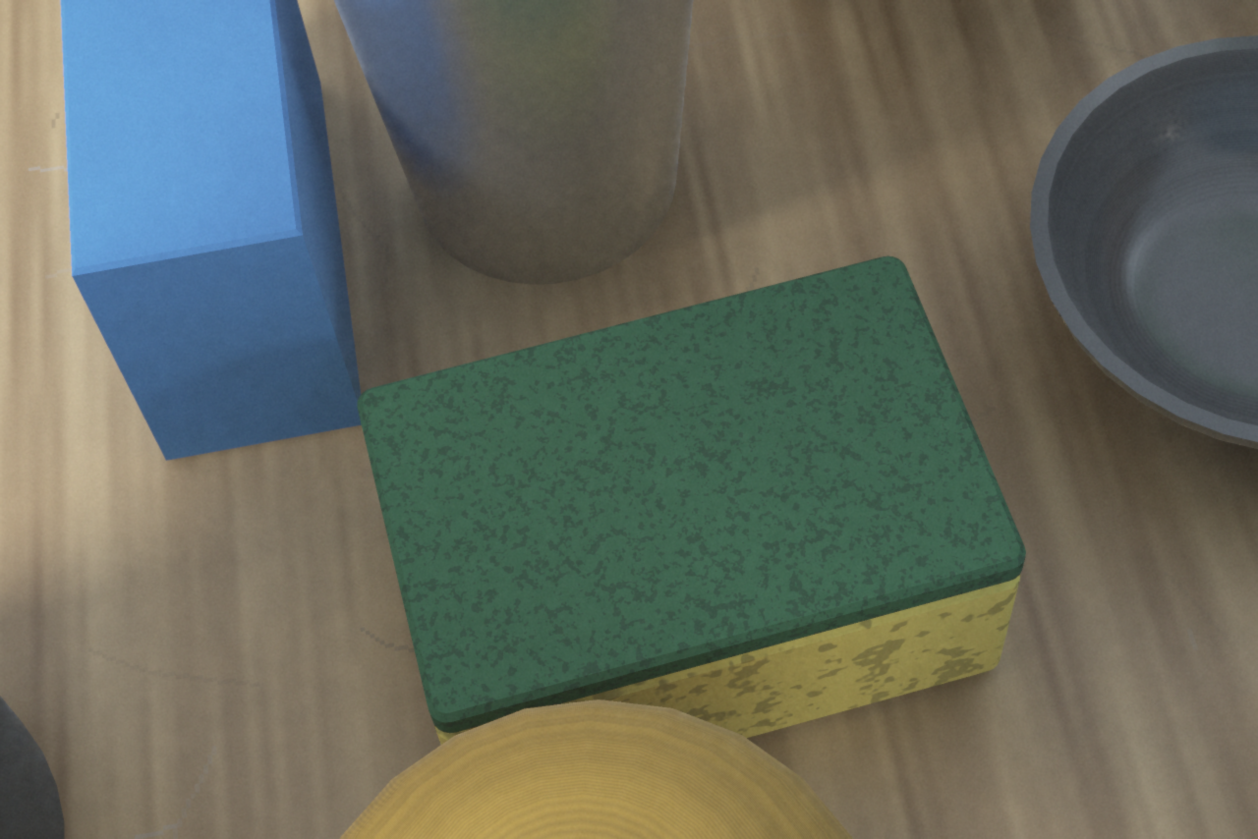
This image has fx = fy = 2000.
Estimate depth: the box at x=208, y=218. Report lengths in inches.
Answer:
About 12.2 in.
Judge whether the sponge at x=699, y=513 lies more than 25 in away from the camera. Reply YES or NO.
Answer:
NO.
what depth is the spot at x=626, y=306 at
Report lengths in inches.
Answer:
It's about 14.5 in away.
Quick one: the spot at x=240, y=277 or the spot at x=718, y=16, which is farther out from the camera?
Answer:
Probably the spot at x=718, y=16.
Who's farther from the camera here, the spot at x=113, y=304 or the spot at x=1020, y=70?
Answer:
The spot at x=1020, y=70, by depth.
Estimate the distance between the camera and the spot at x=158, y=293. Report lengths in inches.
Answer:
It's about 12.4 in away.
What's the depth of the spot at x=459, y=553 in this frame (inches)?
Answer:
It's roughly 11.7 in from the lens.
